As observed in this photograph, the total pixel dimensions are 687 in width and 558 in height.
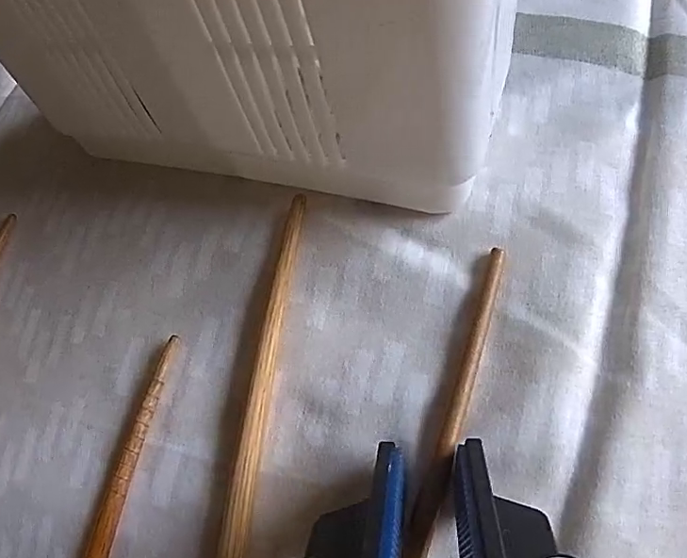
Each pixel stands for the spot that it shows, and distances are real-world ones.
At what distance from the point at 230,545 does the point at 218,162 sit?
0.101 metres

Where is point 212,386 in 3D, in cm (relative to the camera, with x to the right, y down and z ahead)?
(-3.4, 2.7, 14.3)

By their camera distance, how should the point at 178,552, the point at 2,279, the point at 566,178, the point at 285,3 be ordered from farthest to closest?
the point at 2,279 → the point at 566,178 → the point at 178,552 → the point at 285,3

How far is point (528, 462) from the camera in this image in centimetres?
12.2

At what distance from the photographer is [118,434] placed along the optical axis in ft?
0.467

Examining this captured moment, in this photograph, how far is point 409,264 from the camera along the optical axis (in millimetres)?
147

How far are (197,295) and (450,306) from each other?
68 mm

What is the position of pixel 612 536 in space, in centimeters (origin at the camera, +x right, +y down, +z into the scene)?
(5.9, 5.8, 11.1)

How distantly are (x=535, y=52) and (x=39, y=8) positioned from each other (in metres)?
0.147

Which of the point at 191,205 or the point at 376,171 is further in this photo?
the point at 191,205

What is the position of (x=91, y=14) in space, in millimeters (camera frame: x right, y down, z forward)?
(-56, -58, 110)

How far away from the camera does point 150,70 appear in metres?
0.125

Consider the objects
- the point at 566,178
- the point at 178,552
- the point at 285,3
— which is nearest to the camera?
the point at 285,3

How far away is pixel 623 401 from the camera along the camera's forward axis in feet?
0.404

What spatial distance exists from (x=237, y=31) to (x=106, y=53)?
41 mm

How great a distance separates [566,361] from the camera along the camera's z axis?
13.0cm

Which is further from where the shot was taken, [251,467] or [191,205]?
[191,205]

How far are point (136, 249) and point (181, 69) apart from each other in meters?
0.063

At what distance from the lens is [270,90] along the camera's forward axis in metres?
0.120

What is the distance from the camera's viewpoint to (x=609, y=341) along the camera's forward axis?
0.426ft

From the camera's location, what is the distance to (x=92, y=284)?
6.43 inches

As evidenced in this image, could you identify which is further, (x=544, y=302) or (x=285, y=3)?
(x=544, y=302)

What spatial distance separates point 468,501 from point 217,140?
0.351 ft
